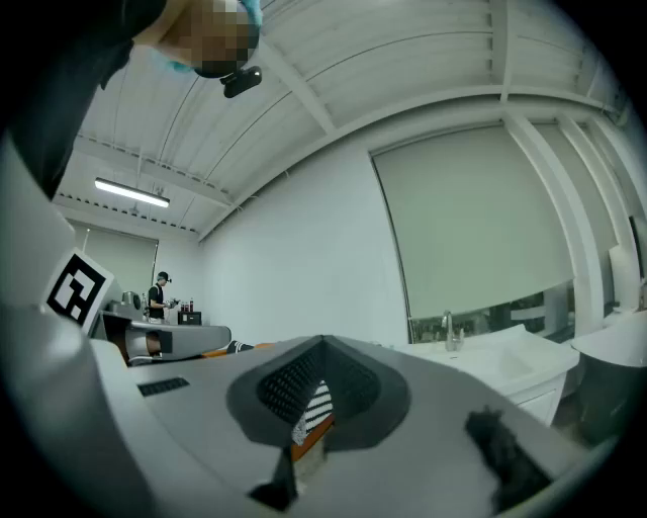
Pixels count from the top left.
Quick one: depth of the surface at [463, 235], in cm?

88.4 cm.

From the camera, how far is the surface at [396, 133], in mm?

1155 mm.

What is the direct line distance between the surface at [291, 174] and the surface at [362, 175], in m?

0.960 m.

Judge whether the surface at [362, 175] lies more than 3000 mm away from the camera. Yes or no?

No.

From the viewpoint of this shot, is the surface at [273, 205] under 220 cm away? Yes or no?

Yes.

